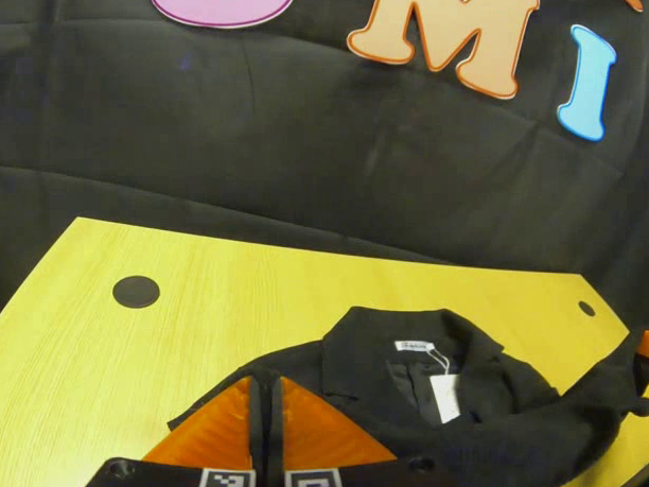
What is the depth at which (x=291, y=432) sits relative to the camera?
9.3 centimetres

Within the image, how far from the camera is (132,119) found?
47.5 cm

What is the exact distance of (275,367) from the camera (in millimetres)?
302

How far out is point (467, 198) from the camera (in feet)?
2.06

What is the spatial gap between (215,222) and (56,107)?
41.2cm

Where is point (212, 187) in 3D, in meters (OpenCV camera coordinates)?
(-0.198, -0.113, 0.566)

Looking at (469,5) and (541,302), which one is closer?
(469,5)

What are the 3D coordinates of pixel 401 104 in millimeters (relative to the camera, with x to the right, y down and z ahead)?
(139, -262, 516)

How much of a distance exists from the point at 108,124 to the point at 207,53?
22.9cm

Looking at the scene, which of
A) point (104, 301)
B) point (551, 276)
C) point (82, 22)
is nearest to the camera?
point (104, 301)

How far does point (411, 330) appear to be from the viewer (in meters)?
0.40

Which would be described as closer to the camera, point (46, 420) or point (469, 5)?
point (46, 420)

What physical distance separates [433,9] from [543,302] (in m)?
0.62

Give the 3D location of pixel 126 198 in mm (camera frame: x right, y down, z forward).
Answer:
(-369, -92, 547)

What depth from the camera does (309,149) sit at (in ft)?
1.81

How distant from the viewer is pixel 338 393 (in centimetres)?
28.9

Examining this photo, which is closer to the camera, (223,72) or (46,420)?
(46,420)

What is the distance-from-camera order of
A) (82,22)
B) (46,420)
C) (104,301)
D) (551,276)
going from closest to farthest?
(46,420)
(104,301)
(82,22)
(551,276)

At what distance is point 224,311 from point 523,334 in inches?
17.34

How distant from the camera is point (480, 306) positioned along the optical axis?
0.49 metres

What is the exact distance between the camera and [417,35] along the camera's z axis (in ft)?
1.45

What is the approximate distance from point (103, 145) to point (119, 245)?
0.853 feet

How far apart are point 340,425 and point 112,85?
626 millimetres
